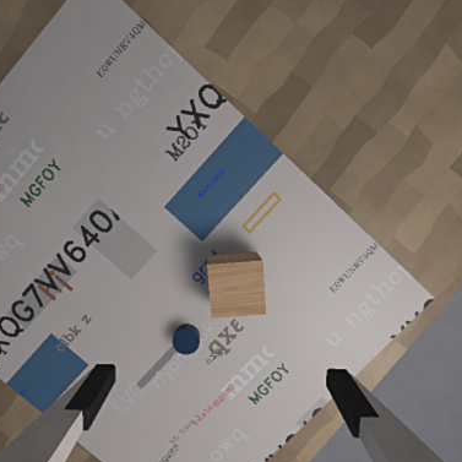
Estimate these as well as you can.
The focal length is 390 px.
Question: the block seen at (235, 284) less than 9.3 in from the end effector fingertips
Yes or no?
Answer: Yes

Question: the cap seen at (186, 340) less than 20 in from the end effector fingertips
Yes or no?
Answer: Yes

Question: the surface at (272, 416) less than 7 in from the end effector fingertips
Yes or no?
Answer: No

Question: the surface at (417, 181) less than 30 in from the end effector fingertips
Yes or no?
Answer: Yes

